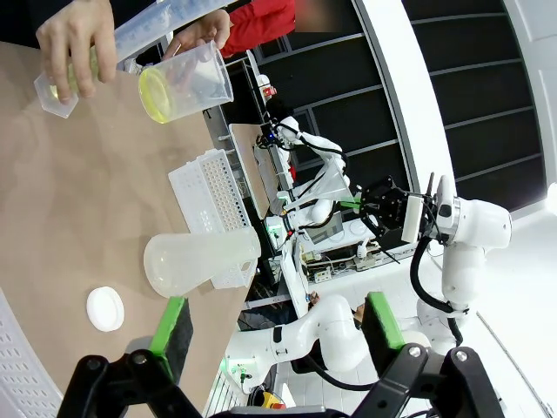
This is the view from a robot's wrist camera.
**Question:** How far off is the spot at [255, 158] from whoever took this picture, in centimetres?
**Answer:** approximately 213.6 cm

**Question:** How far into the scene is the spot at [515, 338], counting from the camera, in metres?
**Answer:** approximately 2.249 m

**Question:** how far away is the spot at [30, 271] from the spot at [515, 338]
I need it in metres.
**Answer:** approximately 3.439 m

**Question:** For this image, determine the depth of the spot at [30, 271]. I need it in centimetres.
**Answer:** approximately 23.4 cm

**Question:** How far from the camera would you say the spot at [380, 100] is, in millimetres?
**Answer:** approximately 3878 mm

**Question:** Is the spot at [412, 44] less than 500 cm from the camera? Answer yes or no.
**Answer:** yes

